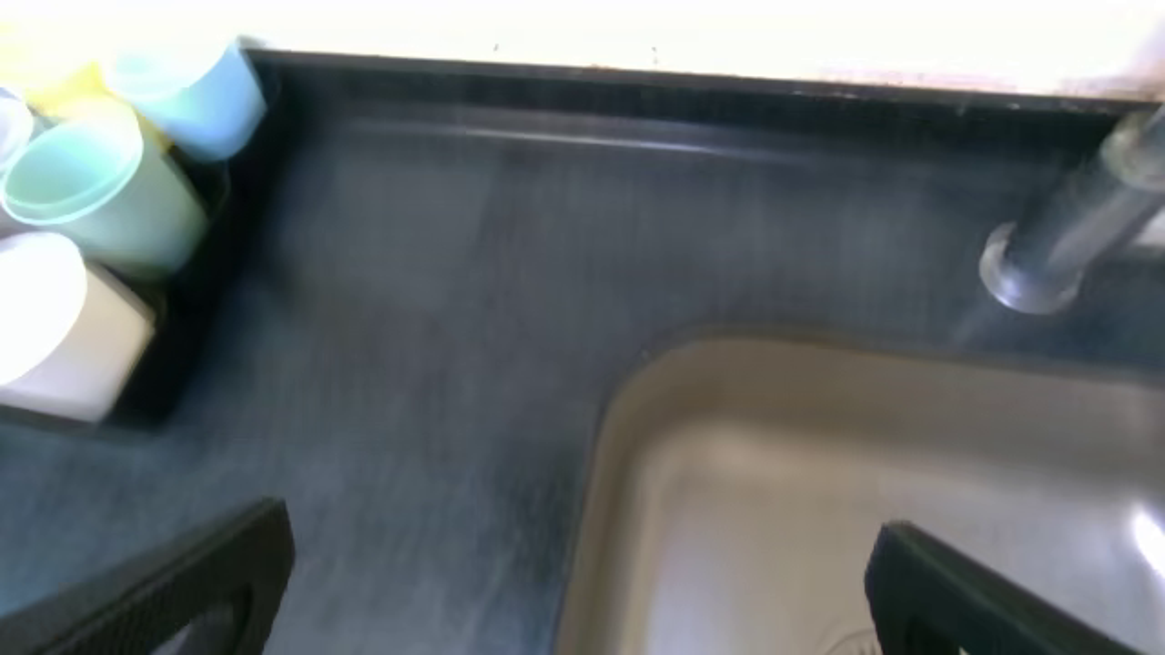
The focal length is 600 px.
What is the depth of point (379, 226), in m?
0.386
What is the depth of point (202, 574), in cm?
7.5
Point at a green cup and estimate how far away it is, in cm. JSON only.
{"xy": [101, 191], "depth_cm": 30.5}
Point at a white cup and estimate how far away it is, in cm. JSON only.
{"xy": [53, 328], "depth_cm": 27.3}
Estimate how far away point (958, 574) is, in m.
0.076
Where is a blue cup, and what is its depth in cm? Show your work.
Pixel: (182, 91)
Endpoints: (157, 125), (229, 38)
Size in the image = √((229 - 157)² + (125 - 38)²) = 113 px
Actual size ≈ 6.8 cm
Distance = focal length × actual size / size in the image = 600 × 6.8 / 113 = 36.1 cm
